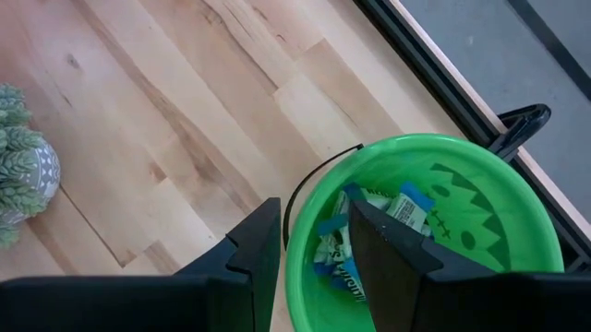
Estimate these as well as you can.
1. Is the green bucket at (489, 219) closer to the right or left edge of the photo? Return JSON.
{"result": "right"}
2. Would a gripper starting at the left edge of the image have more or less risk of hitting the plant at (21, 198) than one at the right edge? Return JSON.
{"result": "more"}
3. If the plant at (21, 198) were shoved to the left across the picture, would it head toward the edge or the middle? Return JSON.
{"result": "the edge"}
